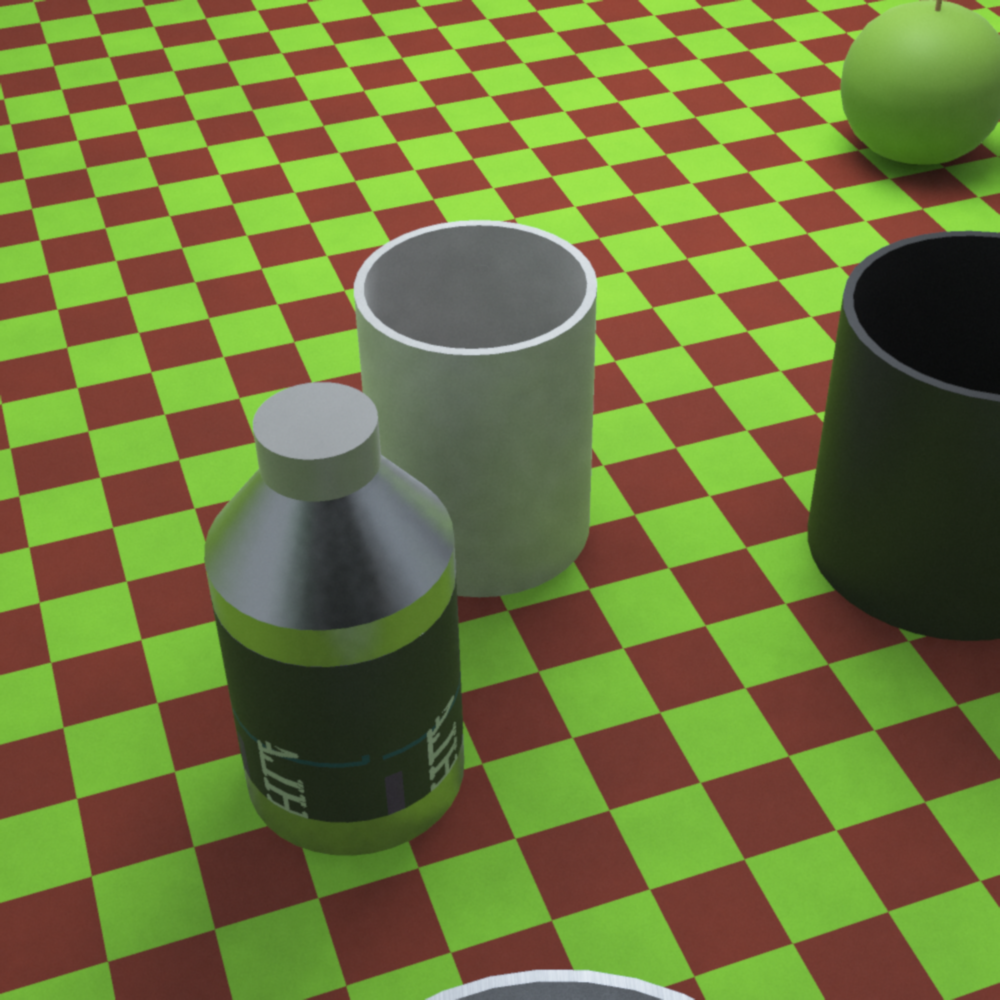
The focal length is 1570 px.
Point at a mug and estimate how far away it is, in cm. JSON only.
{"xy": [487, 402], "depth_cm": 46.1}
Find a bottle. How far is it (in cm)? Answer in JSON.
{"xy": [338, 629], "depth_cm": 37.9}
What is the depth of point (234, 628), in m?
0.391
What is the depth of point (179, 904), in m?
0.426
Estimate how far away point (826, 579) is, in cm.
51.7
